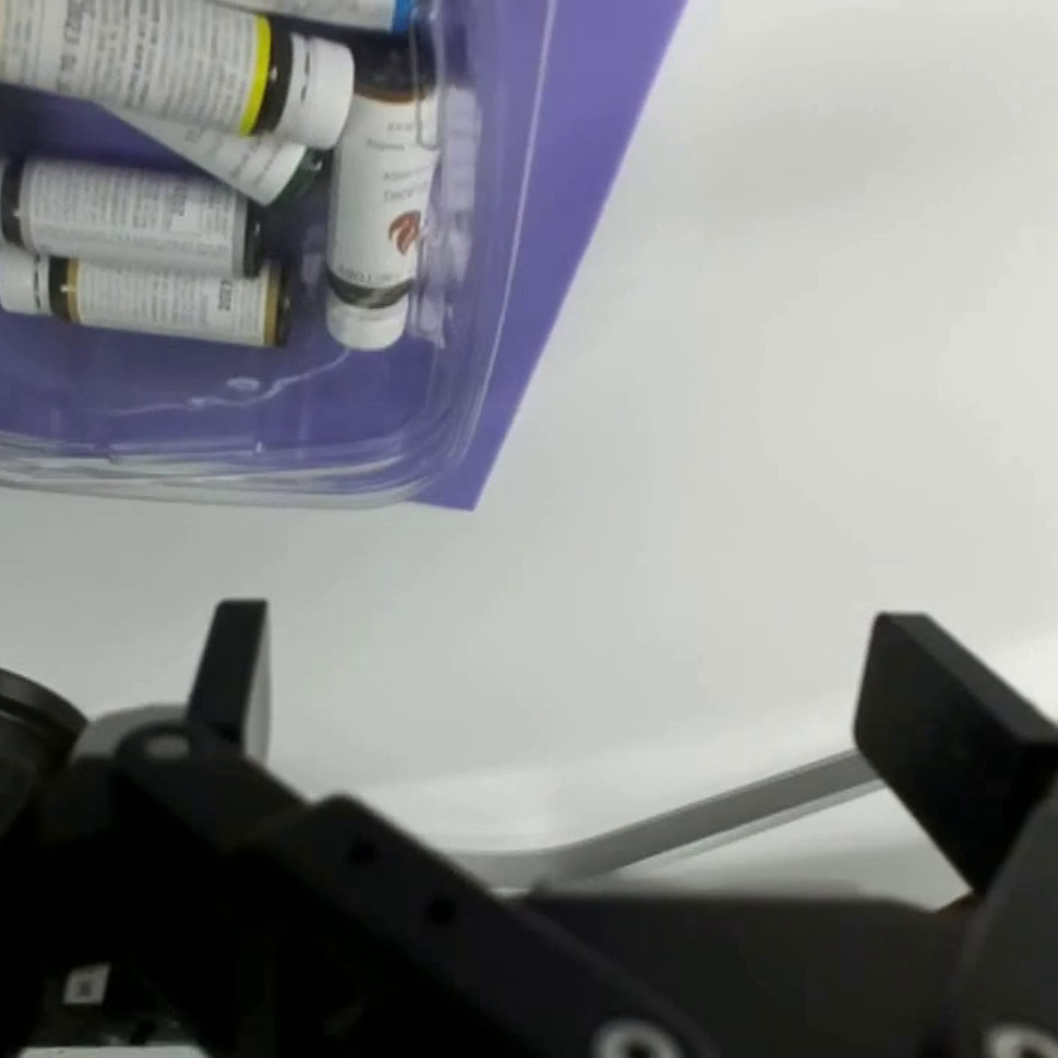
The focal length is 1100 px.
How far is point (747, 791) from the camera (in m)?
0.549
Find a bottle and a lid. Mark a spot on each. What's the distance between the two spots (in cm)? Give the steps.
Bottle: at (176, 304), depth ~ 29.1 cm
Lid: at (364, 326), depth ~ 29.3 cm
Difference across the image ~ 5.0 cm
Depth difference = 29.3 - 29.1 = 0.2 cm
Total distance = sqrt(difference across the image**2 + depth difference**2) = sqrt(5.0**2 + 0.2**2) = 5.0 cm
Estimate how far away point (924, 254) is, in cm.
29.9
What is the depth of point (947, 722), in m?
0.137
